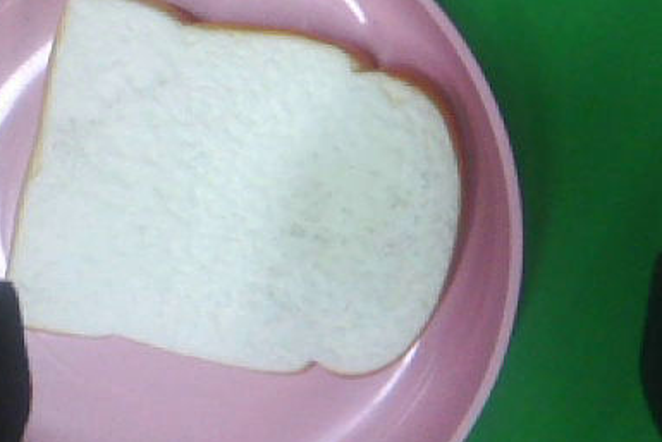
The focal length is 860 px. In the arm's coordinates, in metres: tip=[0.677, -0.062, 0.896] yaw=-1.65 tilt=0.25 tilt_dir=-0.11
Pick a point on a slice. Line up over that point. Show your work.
Slice: at (241, 196)
Where the gripper would land: (304, 162)
Error right in the image: about -0.018 m
Error up in the image: about -0.009 m
Image right, in the arm's axes = (cos(yaw), sin(yaw)) = (cos(-1.65), sin(-1.65)) = (-0.079, -0.997)
Image up, in the arm's axes = (-sin(yaw), cos(yaw)) = (0.997, -0.079)
Move = error right * image right + error up * image up = -0.018 * (-0.079, -0.997) + (-0.009) * (0.997, -0.079) = (-0.008, 0.019) m
New position = tip + move = (0.677, -0.062) + (-0.008, 0.019) = (0.669, -0.043) m
Distance to move = sqrt((-0.008)^2 + 0.019^2) = 0.021 m
Lined up already (within 0.02 m)? 0.021 >= 0.02, so no
